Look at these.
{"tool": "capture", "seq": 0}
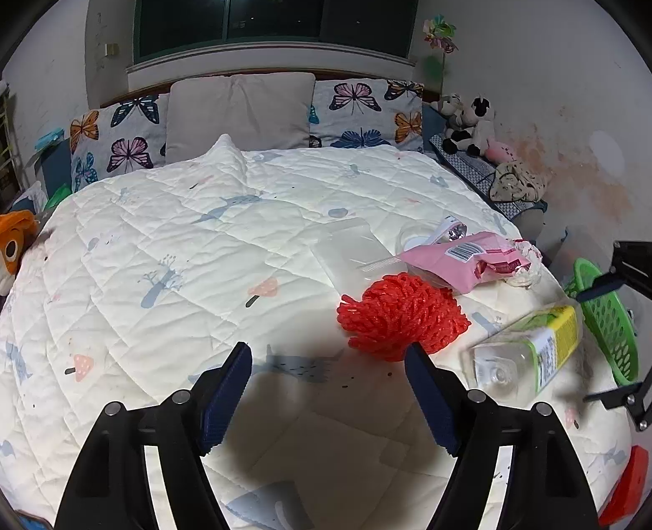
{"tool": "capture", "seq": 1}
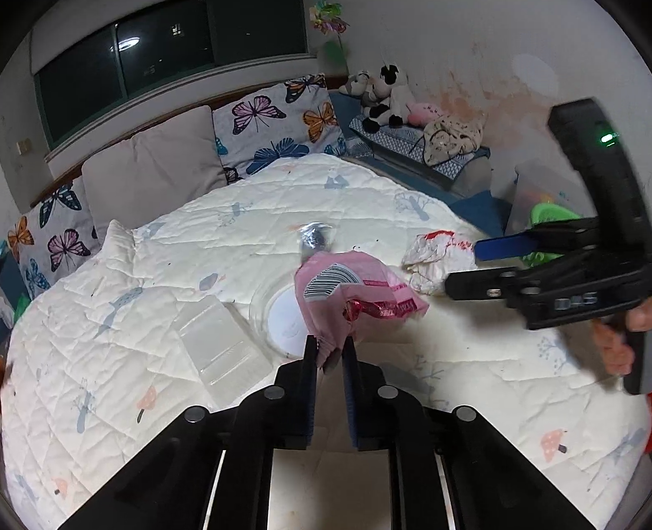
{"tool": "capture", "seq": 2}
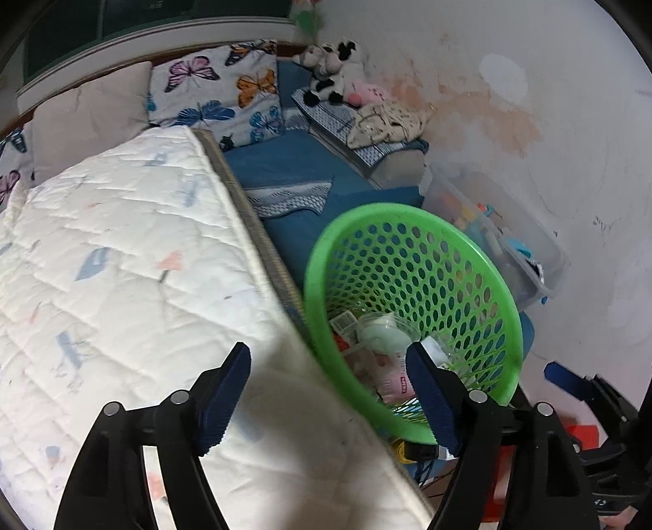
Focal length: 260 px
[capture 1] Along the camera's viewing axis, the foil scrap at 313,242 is 10.5 in out.
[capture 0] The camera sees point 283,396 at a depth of 5.6 in.
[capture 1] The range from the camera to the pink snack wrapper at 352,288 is 5.7 in.
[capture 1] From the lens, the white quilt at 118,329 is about 7.8 in away.
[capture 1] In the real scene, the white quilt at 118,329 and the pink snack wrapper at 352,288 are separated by 9.6 in, point to point.
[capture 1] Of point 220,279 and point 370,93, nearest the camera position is point 220,279.
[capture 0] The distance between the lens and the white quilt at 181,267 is 8.2 in.
